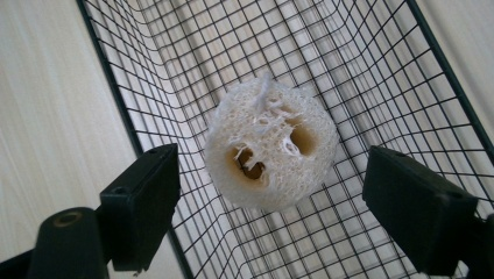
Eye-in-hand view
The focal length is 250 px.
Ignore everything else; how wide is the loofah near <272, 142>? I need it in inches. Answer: I'd say 2.3 inches.
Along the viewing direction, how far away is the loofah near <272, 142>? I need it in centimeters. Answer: 11.3 centimeters, roughly.
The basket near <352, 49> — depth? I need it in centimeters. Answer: Close to 19.1 centimeters.
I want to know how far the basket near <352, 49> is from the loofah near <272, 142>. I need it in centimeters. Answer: About 12.5 centimeters.
